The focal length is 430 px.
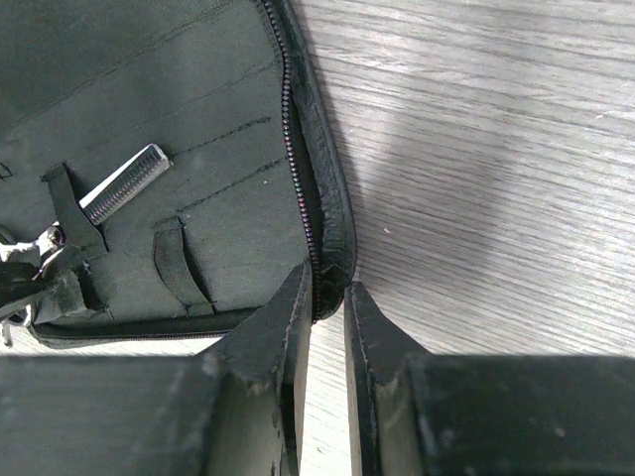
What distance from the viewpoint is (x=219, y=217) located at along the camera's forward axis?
0.166 metres

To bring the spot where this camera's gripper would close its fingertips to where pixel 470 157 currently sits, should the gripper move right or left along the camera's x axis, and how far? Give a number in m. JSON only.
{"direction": "right", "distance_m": 0.041}

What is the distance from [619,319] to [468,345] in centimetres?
4.5

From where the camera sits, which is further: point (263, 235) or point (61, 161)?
point (61, 161)

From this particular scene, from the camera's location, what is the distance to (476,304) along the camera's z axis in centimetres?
13.7

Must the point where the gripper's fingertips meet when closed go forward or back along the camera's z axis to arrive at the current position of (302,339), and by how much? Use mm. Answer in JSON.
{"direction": "back", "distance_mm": 52}

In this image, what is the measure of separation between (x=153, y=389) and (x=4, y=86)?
8.17 inches

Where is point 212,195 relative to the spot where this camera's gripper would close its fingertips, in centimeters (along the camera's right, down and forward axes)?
(-4.4, -3.3, 1.5)

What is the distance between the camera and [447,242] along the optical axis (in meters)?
0.135

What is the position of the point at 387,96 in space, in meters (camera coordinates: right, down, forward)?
(0.021, -0.043, 0.129)

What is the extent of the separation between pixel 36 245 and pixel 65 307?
33 millimetres

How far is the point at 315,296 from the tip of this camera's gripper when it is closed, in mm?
6

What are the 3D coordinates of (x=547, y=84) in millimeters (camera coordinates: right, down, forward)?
(61, -41, 111)

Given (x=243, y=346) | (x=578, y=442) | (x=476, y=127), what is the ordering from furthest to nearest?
1. (x=476, y=127)
2. (x=243, y=346)
3. (x=578, y=442)

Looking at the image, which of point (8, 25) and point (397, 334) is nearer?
point (397, 334)

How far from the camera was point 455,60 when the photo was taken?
0.388 feet

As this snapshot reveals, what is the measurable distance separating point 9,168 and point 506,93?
212 millimetres

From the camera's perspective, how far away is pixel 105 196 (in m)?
0.182

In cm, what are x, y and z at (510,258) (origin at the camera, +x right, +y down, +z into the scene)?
(5.9, 0.6, 12.9)

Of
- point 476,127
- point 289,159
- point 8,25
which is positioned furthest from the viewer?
point 8,25

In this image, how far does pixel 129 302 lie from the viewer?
201mm

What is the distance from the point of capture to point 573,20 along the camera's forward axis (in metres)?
0.104

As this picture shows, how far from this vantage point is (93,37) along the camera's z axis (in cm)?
16.1

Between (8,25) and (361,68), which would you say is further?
(8,25)

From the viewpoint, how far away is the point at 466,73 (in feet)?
0.388

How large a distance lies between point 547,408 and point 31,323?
0.261 meters
